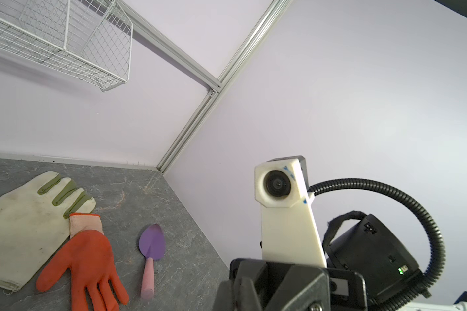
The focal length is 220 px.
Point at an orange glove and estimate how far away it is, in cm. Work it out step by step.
Location: (85, 254)
Edge pixels: (58, 250), (119, 308)
Size in pixels = √((119 - 58)² + (308 - 250)²) = 84 px
True size ≈ 14.7 cm
Distance from the camera = focal length × true size / size in pixels = 220 × 14.7 / 84 = 38.5 cm
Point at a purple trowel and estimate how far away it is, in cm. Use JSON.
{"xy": [151, 240], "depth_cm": 57.6}
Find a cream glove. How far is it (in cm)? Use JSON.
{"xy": [1, 243], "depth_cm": 36.0}
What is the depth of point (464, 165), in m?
0.55
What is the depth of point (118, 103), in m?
0.63
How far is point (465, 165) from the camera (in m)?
0.55
